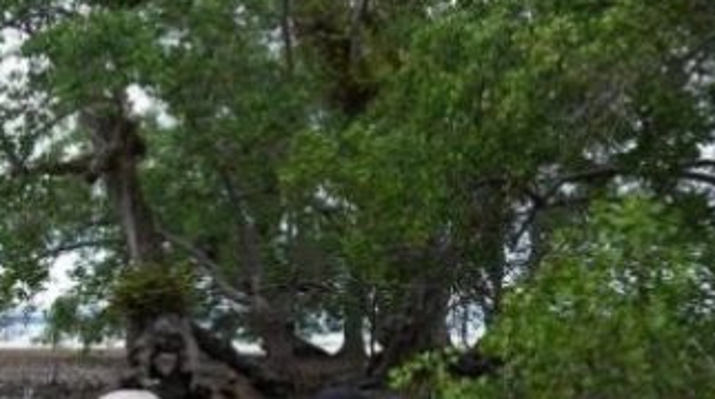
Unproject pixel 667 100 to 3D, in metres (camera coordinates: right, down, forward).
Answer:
(2.65, -0.84, 12.17)

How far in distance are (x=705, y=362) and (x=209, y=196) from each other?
17.4 meters

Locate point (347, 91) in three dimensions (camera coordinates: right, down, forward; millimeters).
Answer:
(-176, -1783, 22853)

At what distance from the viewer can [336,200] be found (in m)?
18.6

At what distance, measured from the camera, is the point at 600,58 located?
9343mm

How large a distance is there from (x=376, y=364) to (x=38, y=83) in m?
7.47

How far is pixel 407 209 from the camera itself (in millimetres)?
12152

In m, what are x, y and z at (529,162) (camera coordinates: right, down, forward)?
(1.43, -0.30, 11.66)

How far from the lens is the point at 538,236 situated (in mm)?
13959

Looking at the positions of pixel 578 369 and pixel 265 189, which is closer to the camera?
pixel 578 369

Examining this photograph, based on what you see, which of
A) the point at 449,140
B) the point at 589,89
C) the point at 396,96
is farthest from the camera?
the point at 396,96

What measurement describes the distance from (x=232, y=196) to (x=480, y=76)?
36.6ft

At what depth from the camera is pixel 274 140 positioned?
21.1 metres

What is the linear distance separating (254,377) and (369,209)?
9.69 metres

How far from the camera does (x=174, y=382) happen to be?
2040 centimetres

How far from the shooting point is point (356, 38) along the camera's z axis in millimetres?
23266

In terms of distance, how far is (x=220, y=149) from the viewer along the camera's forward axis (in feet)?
69.8

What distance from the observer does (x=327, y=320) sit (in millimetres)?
27109

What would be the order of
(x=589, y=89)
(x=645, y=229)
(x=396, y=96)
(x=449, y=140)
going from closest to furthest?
(x=645, y=229) < (x=589, y=89) < (x=449, y=140) < (x=396, y=96)

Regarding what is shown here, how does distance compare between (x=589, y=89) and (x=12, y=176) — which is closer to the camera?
(x=589, y=89)

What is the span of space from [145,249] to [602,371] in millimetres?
15309

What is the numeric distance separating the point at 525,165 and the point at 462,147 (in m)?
0.54

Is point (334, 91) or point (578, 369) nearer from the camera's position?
point (578, 369)
